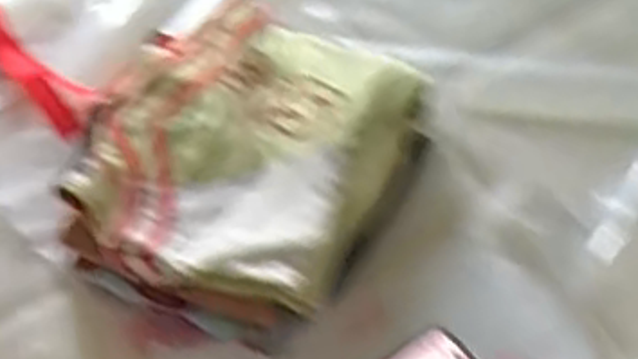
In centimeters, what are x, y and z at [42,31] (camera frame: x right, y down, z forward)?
(-30.3, -16.2, 118.0)

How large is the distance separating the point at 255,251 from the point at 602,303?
31.8 cm

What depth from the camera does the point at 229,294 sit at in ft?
2.910

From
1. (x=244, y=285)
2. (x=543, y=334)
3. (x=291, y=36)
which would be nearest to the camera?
(x=244, y=285)

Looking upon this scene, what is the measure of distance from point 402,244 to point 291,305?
6.09 inches

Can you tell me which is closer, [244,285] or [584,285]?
[244,285]

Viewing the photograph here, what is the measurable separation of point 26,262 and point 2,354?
0.292 ft

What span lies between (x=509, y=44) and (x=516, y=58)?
0.047 meters

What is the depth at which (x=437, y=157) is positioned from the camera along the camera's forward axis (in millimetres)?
1040

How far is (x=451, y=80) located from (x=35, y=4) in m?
0.459

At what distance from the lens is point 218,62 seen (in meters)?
1.013

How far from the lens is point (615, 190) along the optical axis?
3.446 feet

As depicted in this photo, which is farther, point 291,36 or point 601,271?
point 291,36

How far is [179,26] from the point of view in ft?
3.780

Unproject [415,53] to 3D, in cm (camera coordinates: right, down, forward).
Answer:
(9.9, -13.1, 113.9)

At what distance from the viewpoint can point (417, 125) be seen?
1.050 meters

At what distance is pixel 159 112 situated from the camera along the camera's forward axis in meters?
0.972

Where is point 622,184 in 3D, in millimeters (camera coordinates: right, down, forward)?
(286, 5, 1053)

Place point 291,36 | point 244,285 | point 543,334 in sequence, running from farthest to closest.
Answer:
point 291,36, point 543,334, point 244,285

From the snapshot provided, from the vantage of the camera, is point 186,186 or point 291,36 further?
point 291,36

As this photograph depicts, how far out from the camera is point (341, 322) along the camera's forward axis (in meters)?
0.970

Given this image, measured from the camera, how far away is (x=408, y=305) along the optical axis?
3.224ft

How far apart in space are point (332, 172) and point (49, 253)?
27.2 cm
